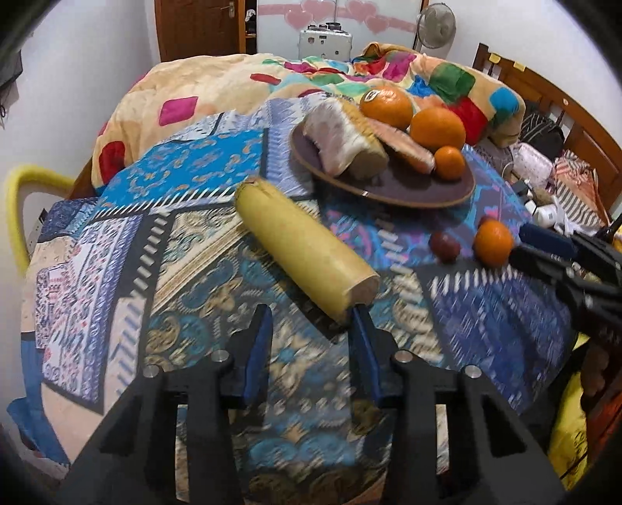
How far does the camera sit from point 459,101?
1.595 ft

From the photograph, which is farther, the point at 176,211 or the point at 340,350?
the point at 176,211

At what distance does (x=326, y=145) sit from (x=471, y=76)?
0.67m

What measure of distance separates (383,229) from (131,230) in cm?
21.2

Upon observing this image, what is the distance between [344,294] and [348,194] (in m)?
0.11

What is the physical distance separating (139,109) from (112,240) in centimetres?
49.3

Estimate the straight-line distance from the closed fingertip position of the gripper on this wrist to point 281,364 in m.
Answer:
0.03

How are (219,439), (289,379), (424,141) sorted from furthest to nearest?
1. (424,141)
2. (289,379)
3. (219,439)

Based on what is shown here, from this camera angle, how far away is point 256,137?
0.813 feet

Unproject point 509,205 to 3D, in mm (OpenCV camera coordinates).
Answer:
(235, -54, 207)

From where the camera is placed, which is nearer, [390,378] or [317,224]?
[390,378]

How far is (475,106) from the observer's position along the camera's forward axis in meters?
0.44

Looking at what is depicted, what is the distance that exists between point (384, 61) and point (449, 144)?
2.862 ft

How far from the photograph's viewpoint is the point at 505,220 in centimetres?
19.2

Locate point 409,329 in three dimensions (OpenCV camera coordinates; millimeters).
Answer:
(57, 46, 126)

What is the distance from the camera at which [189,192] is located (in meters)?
0.19

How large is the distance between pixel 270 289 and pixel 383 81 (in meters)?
0.67

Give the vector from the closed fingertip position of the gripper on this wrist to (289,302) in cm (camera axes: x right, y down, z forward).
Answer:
(-1.2, -0.5, 0.6)

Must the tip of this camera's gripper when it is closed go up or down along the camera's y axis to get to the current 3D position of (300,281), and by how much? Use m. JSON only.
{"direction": "up", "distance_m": 0.019}

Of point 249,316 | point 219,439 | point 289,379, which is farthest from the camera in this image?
point 249,316

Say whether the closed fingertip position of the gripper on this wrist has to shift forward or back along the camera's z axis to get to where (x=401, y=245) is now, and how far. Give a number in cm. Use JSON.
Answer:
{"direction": "forward", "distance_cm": 3.4}

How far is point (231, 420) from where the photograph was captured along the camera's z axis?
92mm

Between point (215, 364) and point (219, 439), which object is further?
point (215, 364)

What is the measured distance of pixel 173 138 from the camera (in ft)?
1.09

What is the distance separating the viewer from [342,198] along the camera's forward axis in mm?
189

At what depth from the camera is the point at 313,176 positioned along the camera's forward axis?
0.20 m

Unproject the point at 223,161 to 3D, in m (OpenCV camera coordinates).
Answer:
(-0.091, -0.092, 0.221)
